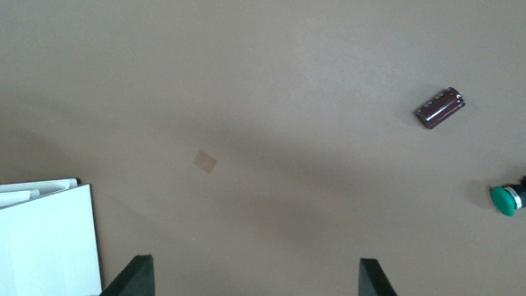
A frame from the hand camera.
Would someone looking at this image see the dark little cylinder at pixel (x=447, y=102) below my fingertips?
No.

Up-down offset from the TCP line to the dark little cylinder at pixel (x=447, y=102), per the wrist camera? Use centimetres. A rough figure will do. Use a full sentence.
On the wrist cam picture, the dark little cylinder at pixel (x=447, y=102) is away from where the fingers aim, vertically, by 7 centimetres up.

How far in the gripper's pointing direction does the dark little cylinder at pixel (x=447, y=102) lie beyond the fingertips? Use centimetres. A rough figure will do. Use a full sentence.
The along-axis distance from the fingertips to the dark little cylinder at pixel (x=447, y=102) works out to 27 centimetres.

